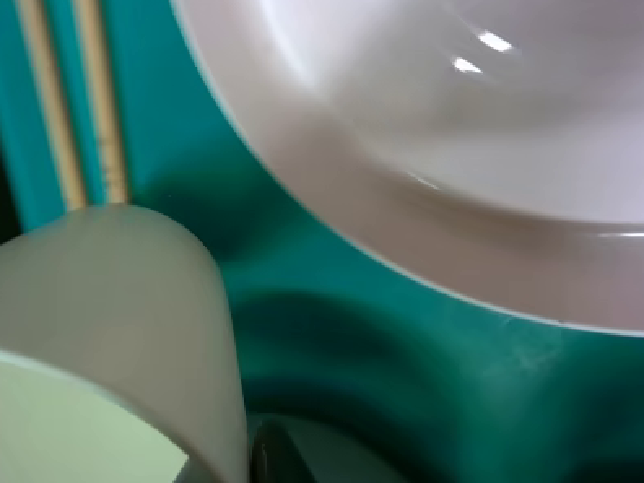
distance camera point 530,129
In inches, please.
4.8 in
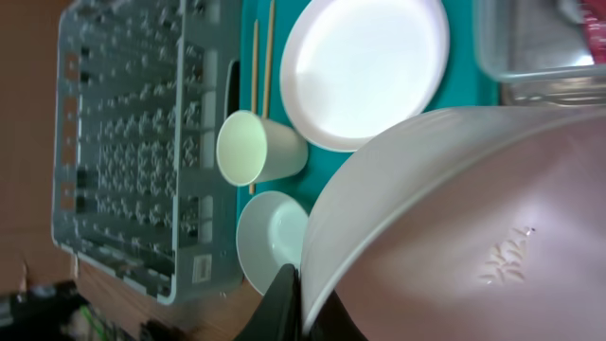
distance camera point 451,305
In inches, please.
5.3 in
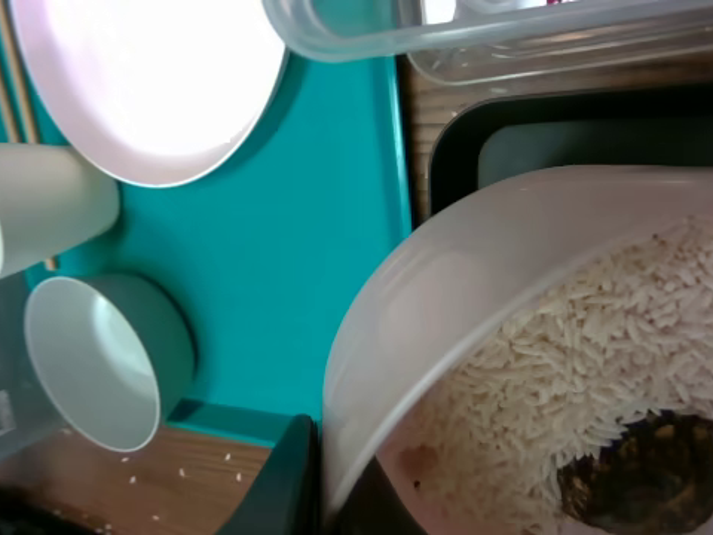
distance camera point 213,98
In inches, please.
9.7 in
